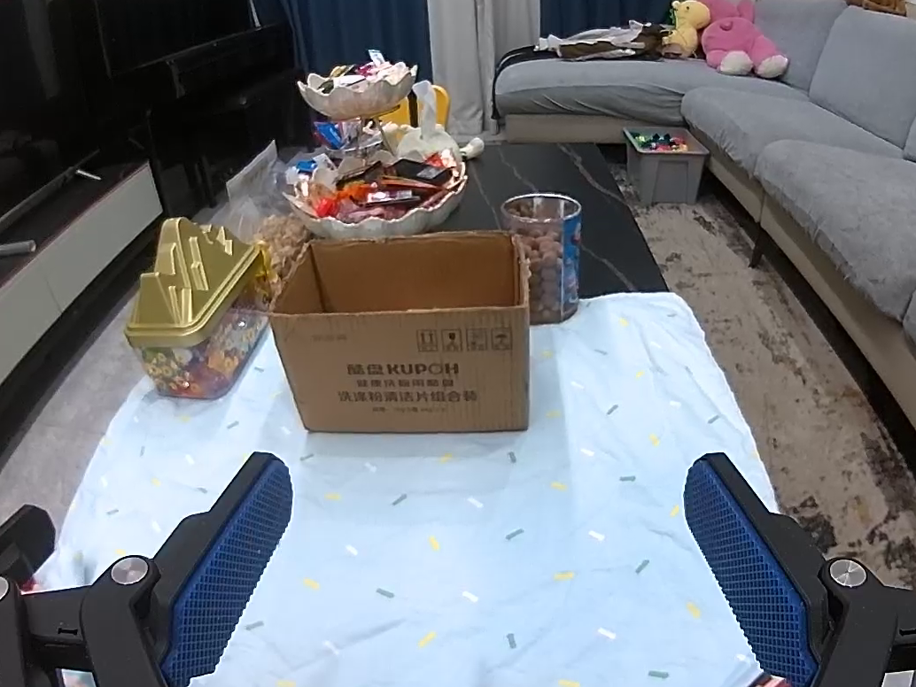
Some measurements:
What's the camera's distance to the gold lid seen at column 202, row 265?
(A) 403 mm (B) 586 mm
B
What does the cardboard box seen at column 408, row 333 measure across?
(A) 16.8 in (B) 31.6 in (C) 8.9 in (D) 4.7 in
C
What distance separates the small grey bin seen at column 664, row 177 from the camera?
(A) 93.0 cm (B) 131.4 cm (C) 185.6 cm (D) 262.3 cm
C
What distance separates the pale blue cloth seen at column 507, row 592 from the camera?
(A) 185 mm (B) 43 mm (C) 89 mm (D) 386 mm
D
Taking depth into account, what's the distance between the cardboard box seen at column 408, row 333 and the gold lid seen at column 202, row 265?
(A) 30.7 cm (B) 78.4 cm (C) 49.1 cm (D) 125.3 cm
A
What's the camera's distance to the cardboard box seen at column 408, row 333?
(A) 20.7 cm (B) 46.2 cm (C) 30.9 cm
B
